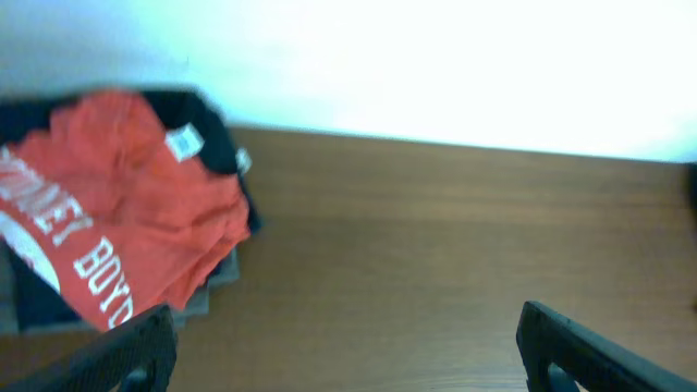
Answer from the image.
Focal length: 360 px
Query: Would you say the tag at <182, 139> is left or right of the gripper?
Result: Left, as far as I can tell.
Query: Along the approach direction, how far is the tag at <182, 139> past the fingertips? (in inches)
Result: 14.7 inches from the fingertips.
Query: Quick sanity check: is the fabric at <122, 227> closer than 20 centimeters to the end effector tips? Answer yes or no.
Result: No
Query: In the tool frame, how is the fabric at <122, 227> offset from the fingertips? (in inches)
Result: Shift 10.1 inches left, 5.3 inches down and 10.7 inches forward.
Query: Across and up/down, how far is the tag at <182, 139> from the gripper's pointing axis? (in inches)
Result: To center the tag at <182, 139> on the tool axis, the gripper moves 8.6 inches left and 2.5 inches down.
